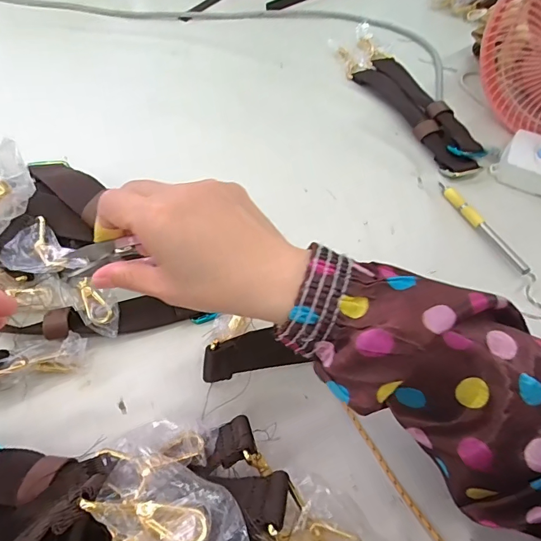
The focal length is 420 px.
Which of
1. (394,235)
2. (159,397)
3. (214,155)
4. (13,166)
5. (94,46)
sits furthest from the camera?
(94,46)

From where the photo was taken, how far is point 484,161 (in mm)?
505

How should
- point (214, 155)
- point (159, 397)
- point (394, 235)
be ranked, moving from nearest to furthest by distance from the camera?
point (159, 397)
point (394, 235)
point (214, 155)

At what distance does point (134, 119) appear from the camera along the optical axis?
54.1 centimetres

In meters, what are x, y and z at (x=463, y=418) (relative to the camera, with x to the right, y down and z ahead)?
(0.105, 0.081, 0.230)

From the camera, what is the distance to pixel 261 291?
0.226 m

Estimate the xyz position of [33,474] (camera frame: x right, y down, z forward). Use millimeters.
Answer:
(-140, 121, 250)

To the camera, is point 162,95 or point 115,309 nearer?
point 115,309

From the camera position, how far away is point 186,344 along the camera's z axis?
1.140ft

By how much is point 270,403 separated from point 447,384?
0.141 metres

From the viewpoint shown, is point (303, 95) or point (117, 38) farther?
point (117, 38)

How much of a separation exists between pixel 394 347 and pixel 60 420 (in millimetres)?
248

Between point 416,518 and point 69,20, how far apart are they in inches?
30.03

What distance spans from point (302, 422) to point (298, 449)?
0.062 feet

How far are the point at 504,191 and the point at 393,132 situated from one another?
149mm

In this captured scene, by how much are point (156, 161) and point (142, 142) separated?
3.7cm

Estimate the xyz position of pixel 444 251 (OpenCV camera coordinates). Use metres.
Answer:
(0.175, -0.019, 0.424)

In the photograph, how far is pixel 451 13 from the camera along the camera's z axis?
73.3cm

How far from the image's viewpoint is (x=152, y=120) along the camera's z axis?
0.538 meters

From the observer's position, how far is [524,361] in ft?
0.740

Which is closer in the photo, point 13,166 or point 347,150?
point 13,166

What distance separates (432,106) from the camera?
1.759 ft

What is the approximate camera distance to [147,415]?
0.317m
